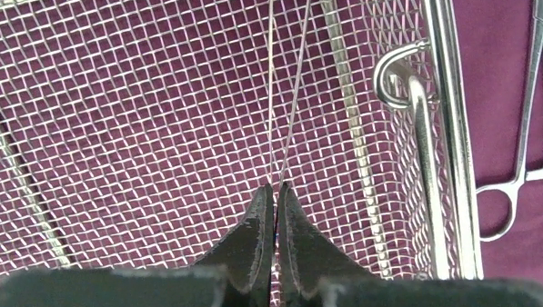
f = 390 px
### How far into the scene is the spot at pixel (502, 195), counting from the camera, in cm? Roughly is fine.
18

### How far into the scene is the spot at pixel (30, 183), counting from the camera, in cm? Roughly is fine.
18

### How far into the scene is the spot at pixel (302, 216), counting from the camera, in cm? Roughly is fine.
11

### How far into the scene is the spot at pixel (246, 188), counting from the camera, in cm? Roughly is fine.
18

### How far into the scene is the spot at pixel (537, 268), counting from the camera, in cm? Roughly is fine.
20

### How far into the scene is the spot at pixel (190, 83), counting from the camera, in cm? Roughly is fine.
17

